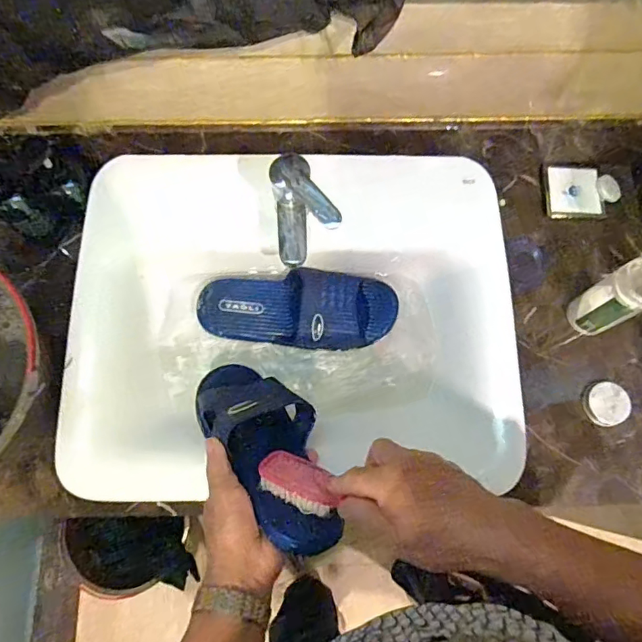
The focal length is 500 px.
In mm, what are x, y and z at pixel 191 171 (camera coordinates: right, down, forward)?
(-181, -209, 704)

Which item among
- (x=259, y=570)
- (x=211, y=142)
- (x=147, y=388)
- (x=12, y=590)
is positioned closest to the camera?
(x=259, y=570)

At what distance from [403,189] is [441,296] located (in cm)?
15.6

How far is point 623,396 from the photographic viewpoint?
693 mm

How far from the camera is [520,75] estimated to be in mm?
675

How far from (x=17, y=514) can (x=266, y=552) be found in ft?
3.429

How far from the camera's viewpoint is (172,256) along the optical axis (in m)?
0.699

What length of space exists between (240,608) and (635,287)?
0.562m

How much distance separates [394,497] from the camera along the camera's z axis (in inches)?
15.42

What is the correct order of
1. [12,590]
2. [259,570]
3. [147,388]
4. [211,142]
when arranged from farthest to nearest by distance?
[12,590] → [211,142] → [147,388] → [259,570]

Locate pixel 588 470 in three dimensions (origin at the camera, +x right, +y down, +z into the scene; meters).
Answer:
(0.363, 0.203, 0.686)

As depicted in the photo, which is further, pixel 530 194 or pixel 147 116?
pixel 530 194

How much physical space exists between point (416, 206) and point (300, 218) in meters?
0.180

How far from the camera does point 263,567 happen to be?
1.498 ft

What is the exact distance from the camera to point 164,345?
0.693m

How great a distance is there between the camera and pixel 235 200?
2.299 ft

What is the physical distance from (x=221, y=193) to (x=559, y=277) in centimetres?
52.4

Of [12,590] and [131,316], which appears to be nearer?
[131,316]

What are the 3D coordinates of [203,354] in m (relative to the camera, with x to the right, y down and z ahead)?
(-0.166, 0.047, 0.715)

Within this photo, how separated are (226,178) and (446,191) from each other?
30.3 centimetres

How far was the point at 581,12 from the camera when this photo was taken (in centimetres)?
58.2

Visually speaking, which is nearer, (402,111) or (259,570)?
(259,570)

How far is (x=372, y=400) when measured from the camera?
2.250 feet
